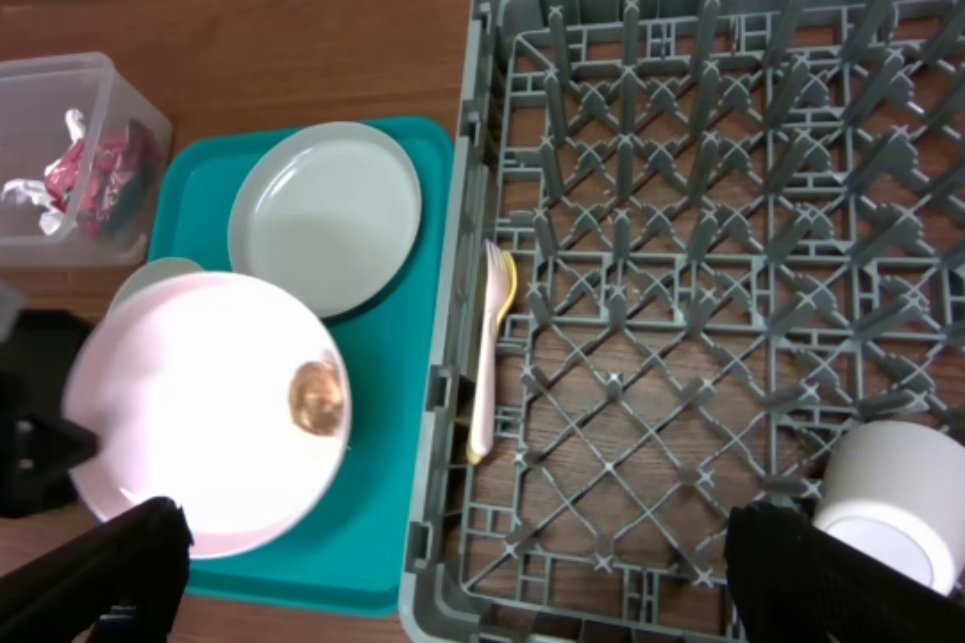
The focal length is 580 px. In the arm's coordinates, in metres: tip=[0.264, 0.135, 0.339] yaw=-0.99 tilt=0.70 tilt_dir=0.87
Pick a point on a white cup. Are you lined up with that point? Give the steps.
White cup: at (908, 490)
Spot straight below the gripper: (569, 478)
Error right in the picture: about 0.167 m
Error up in the picture: about -0.001 m
Picture right, in the arm's axes = (cos(yaw), sin(yaw)) = (cos(-0.99), sin(-0.99)) = (0.549, -0.836)
Picture up, in the arm's axes = (-sin(yaw), cos(yaw)) = (0.836, 0.549)
Move = error right * picture right + error up * picture up = 0.167 * (0.549, -0.836) + (-0.001) * (0.836, 0.549) = (0.091, -0.140) m
Goal = tip + move = (0.264, 0.135) + (0.091, -0.140) = (0.355, -0.005) m
Distance to move = sqrt(0.091^2 + (-0.140)^2) = 0.167 m
Lined up (within 0.02 m)? 0.167 >= 0.02, so no
